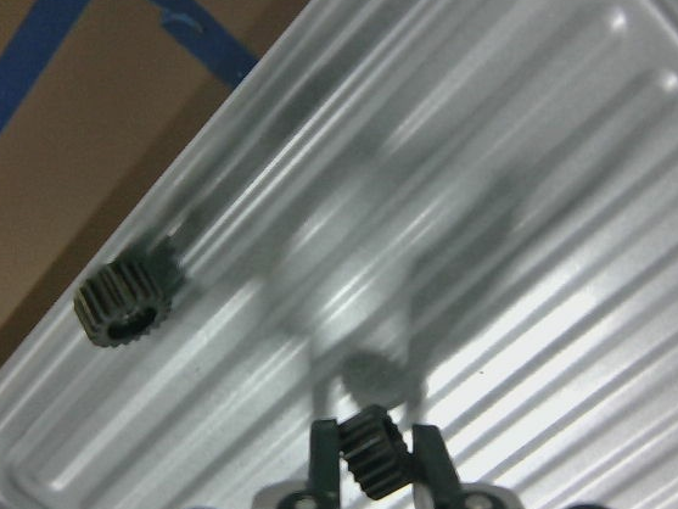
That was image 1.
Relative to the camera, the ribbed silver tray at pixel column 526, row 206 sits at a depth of 14 centimeters.
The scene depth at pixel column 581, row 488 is 17 centimeters.
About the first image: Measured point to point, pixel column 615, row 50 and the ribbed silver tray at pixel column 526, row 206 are 4 centimeters apart.
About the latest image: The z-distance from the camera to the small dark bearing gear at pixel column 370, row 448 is 14 centimeters.
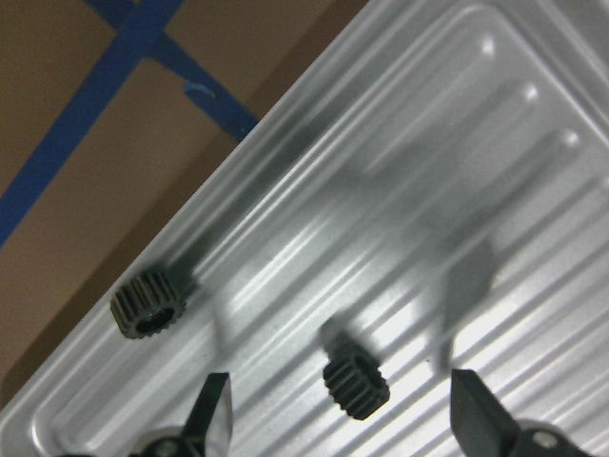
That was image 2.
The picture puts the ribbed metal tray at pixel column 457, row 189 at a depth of 14 centimeters.
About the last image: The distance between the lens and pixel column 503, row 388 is 16 centimeters.
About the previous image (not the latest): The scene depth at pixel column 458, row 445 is 16 centimeters.
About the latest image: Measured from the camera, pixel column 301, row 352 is 16 centimeters away.
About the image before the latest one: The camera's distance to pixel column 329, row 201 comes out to 14 centimeters.
